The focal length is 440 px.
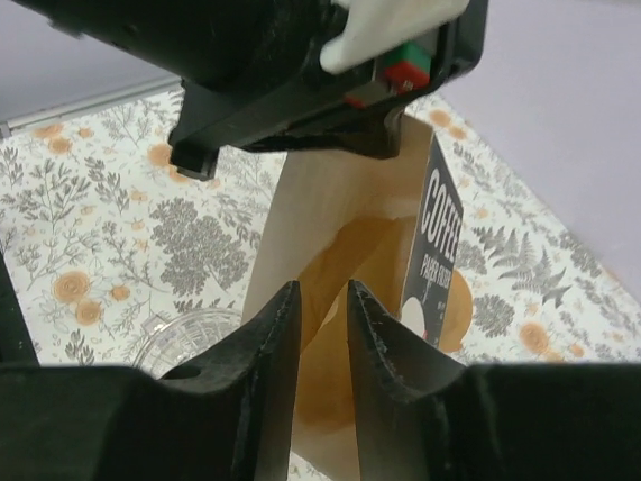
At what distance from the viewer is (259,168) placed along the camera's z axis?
641 millimetres

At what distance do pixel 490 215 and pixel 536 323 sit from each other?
0.561ft

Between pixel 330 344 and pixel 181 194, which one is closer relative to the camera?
pixel 330 344

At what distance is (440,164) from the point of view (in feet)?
0.611

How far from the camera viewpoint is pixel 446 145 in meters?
0.718

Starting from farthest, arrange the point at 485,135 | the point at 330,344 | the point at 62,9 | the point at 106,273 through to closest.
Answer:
the point at 485,135
the point at 106,273
the point at 330,344
the point at 62,9

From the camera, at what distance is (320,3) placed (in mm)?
82

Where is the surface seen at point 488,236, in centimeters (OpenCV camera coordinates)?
(24.6, -0.6, 63.7)

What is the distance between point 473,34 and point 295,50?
3.6 cm

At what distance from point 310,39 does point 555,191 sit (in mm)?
681

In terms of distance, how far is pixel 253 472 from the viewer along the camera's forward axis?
0.205 feet

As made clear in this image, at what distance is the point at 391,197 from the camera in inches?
6.88

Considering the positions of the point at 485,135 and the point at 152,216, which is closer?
the point at 152,216

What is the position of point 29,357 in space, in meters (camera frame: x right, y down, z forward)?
(-0.314, 0.127, 0.476)

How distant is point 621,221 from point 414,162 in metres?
0.566

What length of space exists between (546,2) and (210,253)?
0.537m

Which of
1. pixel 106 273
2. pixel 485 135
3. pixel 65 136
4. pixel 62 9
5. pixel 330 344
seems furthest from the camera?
pixel 485 135

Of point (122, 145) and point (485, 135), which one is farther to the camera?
point (485, 135)

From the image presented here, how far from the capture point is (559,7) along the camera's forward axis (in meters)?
0.541

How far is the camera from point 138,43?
0.097m

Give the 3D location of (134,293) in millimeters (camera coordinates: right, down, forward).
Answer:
(-221, 63, 522)

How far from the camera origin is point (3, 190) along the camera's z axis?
567 mm

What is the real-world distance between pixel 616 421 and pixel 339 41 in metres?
0.072
